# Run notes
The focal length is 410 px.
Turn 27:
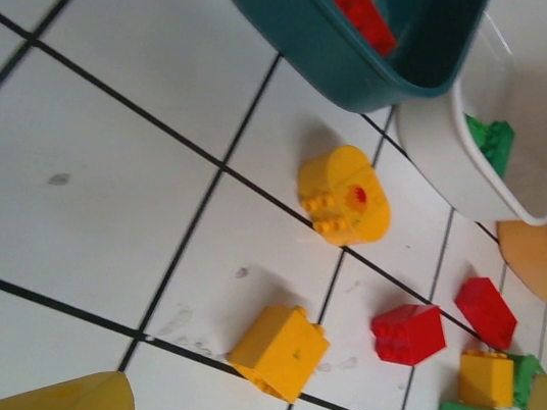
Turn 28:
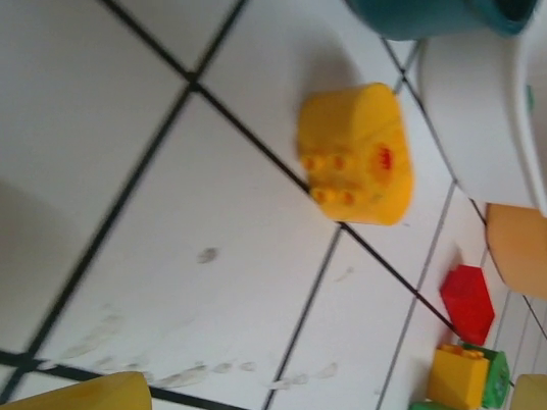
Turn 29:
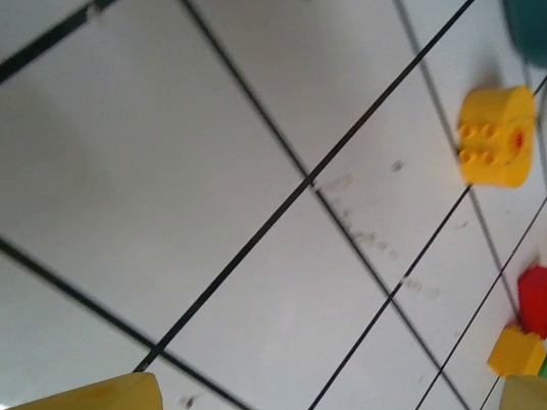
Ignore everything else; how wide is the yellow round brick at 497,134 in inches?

2.0 inches.

